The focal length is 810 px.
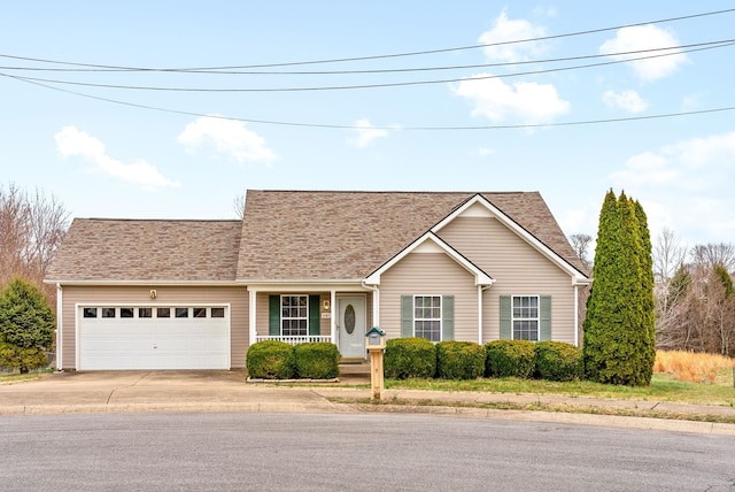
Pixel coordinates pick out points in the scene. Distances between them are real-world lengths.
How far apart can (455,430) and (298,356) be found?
8.95 metres

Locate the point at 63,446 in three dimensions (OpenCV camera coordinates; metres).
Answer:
(-4.32, 2.85, 11.48)

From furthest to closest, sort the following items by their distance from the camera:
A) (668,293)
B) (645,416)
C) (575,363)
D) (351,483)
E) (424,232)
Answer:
1. (668,293)
2. (424,232)
3. (575,363)
4. (645,416)
5. (351,483)

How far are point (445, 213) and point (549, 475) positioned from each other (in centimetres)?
1939

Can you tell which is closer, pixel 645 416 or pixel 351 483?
pixel 351 483

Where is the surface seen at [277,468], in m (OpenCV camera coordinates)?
(-1.11, 2.74, 9.98)

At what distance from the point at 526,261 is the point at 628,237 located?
456 centimetres

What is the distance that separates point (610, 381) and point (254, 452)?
42.2 ft

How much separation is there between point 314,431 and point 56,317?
16.9 metres

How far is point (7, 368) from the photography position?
25438mm

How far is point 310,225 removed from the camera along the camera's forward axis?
91.2ft

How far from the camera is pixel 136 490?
8.91 meters

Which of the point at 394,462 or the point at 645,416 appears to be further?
the point at 645,416

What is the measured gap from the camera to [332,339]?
25.7 meters

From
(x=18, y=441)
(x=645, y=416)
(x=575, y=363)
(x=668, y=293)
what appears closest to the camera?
(x=18, y=441)

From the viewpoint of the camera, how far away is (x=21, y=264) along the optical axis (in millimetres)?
46094

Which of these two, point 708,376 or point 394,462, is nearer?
point 394,462

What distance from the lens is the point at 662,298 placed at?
4494 cm

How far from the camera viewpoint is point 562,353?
21625 mm

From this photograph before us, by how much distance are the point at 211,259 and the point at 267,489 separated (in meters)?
18.8

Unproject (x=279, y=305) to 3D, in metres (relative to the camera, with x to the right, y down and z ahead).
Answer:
(-2.85, 1.92, 26.27)

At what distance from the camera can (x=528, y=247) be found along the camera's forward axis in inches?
1004

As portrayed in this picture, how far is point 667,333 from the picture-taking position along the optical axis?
43.5 meters
